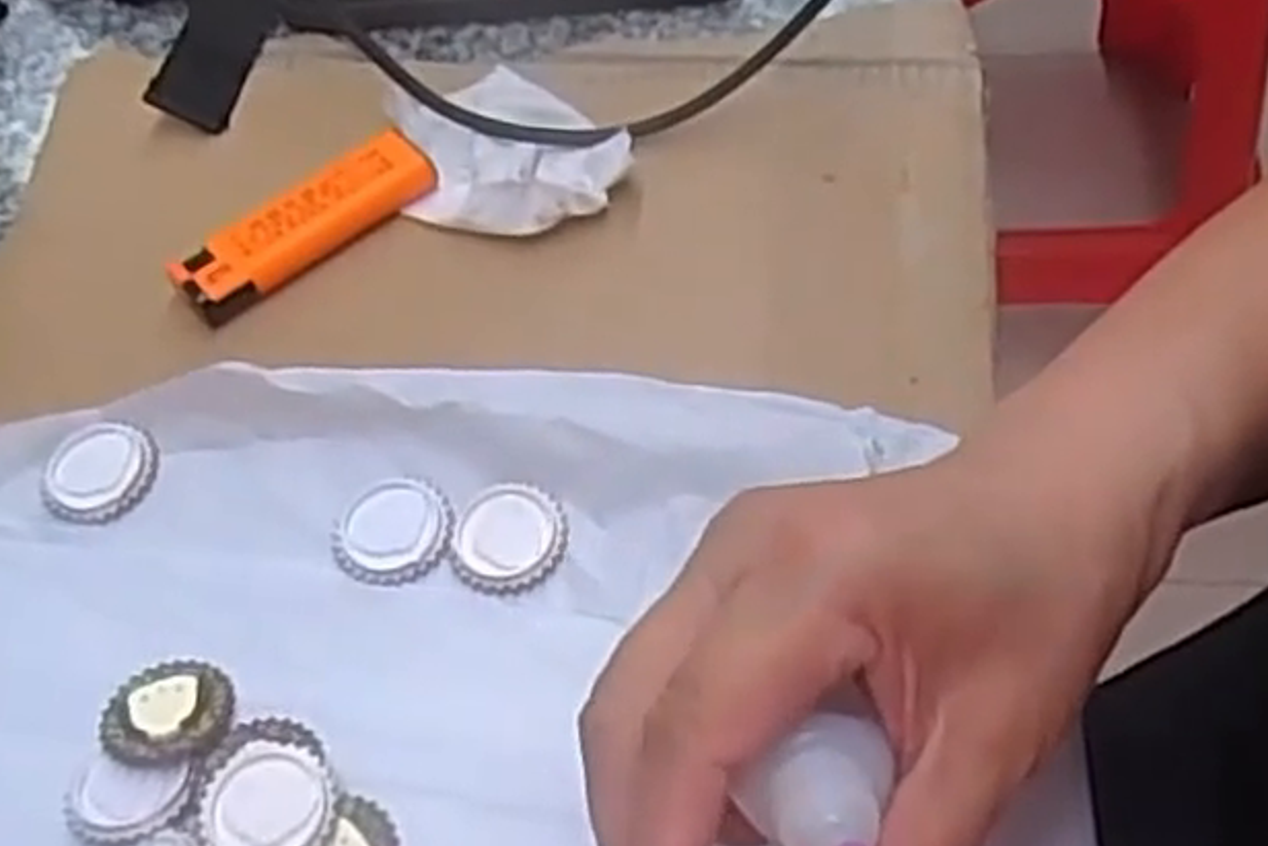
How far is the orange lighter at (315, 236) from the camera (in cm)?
43.3
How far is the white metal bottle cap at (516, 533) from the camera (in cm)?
36.2
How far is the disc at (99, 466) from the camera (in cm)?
38.2
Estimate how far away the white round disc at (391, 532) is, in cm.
36.5
